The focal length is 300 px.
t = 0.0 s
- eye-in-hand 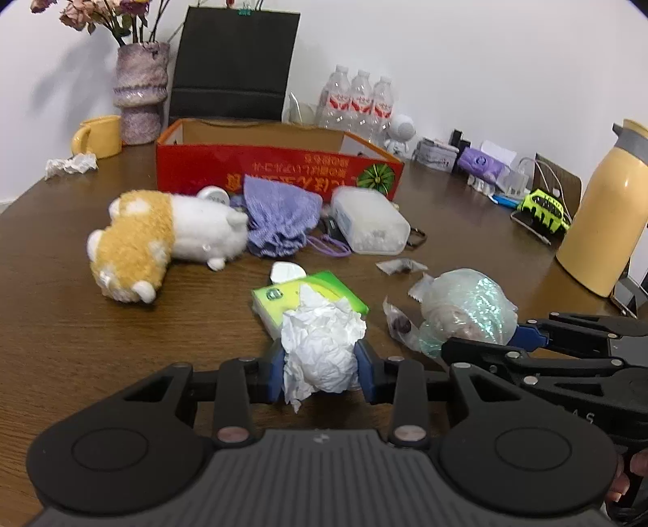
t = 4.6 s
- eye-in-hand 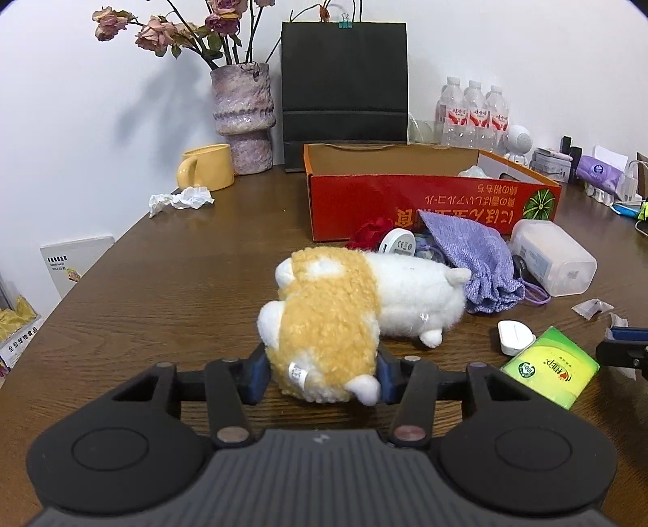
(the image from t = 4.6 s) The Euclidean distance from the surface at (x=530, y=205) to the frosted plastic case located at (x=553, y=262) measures 0.130 m.
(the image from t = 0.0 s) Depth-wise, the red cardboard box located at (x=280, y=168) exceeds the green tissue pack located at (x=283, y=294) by 0.151 m.
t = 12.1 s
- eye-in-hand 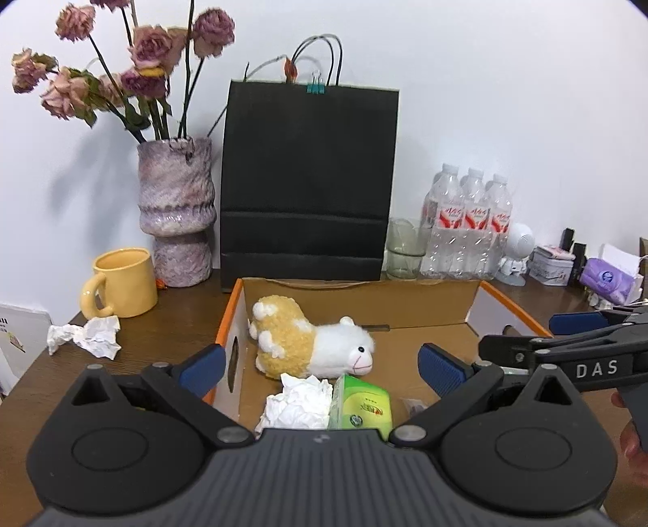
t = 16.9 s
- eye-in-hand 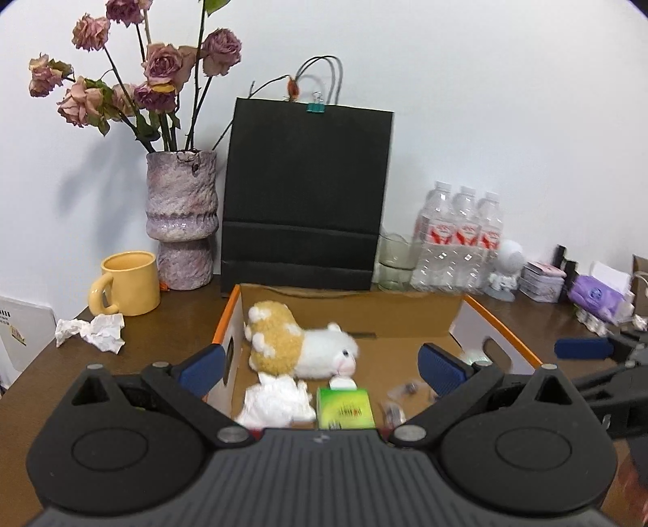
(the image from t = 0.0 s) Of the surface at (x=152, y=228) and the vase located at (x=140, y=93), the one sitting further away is the vase located at (x=140, y=93).
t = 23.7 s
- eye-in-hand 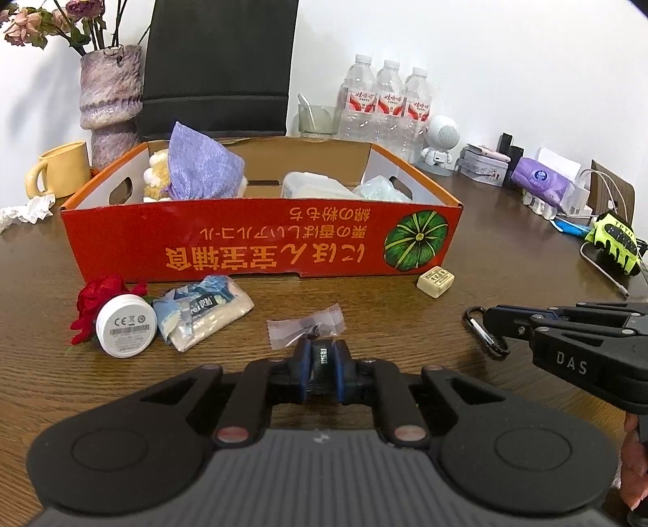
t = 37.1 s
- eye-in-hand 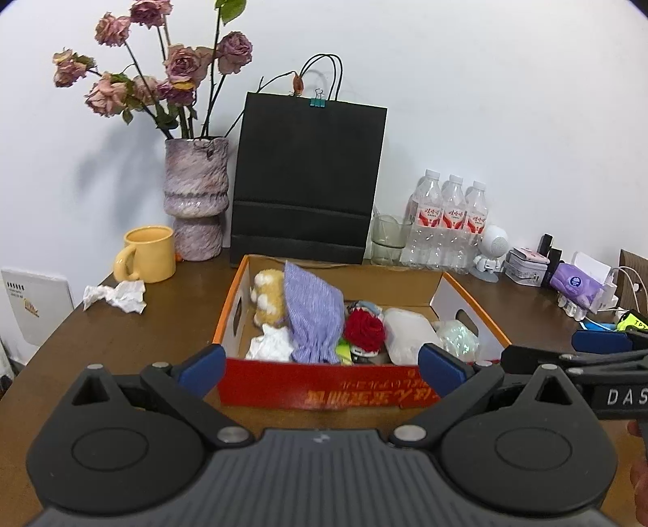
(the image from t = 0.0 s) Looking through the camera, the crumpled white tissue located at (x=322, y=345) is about 0.135 m away.
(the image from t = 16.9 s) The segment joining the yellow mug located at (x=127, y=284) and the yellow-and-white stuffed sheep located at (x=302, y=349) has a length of 0.280 m.
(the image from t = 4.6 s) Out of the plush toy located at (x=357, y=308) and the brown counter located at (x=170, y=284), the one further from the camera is the brown counter.
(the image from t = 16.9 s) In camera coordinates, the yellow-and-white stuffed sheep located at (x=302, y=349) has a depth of 0.307 m.
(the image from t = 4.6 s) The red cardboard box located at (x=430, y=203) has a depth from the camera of 0.298 m.
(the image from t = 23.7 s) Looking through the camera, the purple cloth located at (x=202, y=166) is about 0.283 m away.
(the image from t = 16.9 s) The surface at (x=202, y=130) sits 0.504 m from the camera.
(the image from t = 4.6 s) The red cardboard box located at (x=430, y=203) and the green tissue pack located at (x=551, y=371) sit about 0.212 m from each other.
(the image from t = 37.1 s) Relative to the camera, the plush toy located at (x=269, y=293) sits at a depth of 0.386 m.
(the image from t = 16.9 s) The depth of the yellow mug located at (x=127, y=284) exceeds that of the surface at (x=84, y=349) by 0.079 m.
